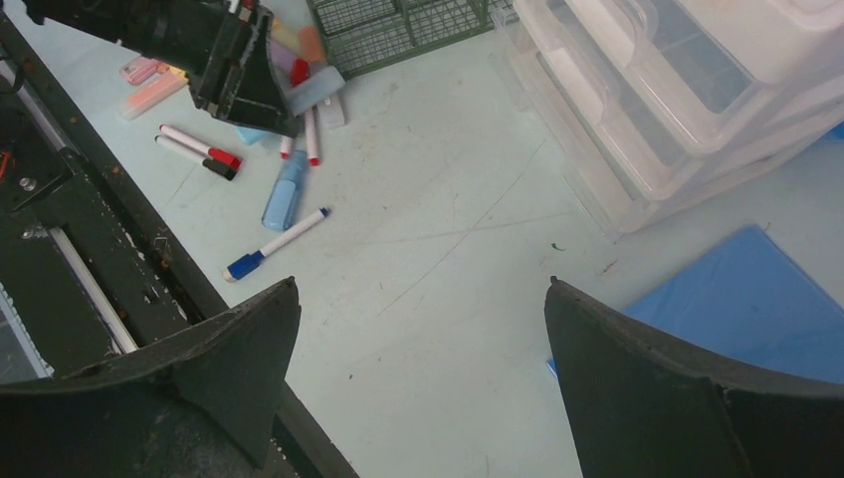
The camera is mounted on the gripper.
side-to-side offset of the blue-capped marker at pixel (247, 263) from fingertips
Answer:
Left by 0.162 m.
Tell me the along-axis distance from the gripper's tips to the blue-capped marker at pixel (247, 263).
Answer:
Around 0.150 m.
